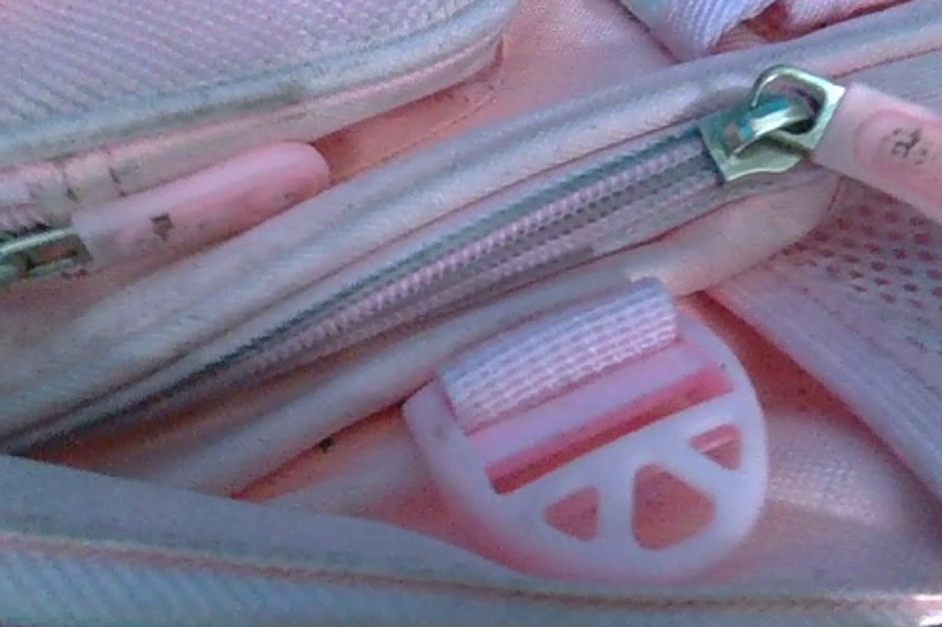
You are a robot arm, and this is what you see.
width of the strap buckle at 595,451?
34mm
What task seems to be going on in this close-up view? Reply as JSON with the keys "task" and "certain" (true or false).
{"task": "handling or inspecting a pink zippered bag", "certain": false}
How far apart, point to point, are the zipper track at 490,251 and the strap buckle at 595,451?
25mm
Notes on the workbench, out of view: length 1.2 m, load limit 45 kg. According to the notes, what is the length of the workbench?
1.2 m
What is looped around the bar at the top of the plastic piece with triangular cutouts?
A pale woven strap
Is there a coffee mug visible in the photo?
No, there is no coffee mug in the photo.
